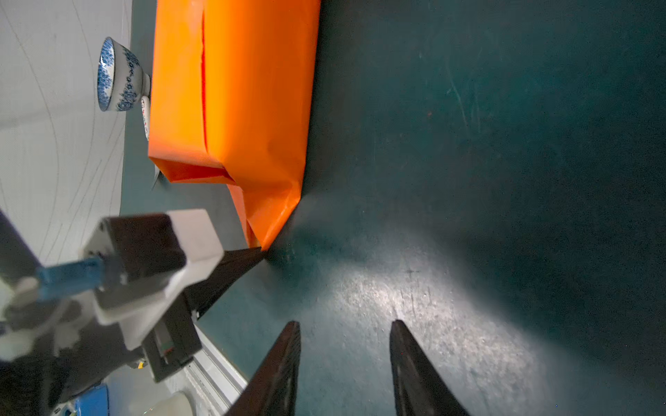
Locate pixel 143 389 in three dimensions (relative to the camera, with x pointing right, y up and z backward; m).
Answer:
(-0.389, -0.344, -0.452)

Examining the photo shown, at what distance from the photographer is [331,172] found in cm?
19.5

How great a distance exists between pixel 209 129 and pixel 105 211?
63.9 cm

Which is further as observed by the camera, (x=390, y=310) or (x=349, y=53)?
(x=349, y=53)

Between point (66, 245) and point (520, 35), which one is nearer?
point (520, 35)

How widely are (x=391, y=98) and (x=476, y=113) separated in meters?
0.056

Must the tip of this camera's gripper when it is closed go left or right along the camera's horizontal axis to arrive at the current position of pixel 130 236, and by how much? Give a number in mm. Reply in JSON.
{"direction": "left", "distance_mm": 98}

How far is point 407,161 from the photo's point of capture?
158 millimetres

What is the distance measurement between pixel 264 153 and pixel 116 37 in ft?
2.128

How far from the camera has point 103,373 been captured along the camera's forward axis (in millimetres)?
159

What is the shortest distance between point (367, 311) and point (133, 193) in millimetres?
583

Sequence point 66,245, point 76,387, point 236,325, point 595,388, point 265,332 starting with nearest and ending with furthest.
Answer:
point 595,388
point 76,387
point 265,332
point 236,325
point 66,245

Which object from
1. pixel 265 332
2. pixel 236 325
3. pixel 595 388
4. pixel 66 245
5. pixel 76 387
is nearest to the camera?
pixel 595 388

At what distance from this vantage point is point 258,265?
0.818ft

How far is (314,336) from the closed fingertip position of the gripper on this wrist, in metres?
0.126

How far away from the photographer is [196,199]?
33.4 cm

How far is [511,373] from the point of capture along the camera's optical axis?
0.405 ft

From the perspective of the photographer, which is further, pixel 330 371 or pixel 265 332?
pixel 265 332

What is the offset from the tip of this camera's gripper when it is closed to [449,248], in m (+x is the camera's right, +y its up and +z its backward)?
(0.066, 0.023, -0.048)

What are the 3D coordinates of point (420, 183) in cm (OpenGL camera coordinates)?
(5.1, 1.0, -15.2)

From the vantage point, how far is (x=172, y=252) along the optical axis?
0.384 feet

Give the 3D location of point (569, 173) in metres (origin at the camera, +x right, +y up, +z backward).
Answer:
(0.109, 0.012, -0.112)

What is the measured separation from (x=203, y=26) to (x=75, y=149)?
0.606 metres

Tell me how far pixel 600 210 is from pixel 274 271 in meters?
0.234

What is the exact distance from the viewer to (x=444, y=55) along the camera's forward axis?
14.5 cm

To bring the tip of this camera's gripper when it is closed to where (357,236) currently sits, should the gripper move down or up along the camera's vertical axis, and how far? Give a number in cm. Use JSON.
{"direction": "up", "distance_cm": 2.4}

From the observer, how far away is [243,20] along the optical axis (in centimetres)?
15.1
